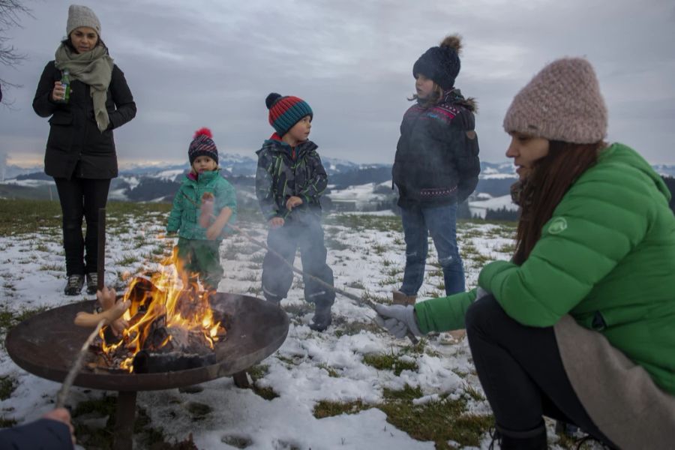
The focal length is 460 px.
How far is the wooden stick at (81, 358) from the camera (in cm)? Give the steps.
Opposite edges: (98, 323), (58, 407)
Actual span ~ 37.2 cm
Apparent span = sqrt((98 - 58)**2 + (407 - 323)**2) = 93 px
Distance = focal length * actual span / apparent span = 460 * 37.2 / 93 = 184.0 cm
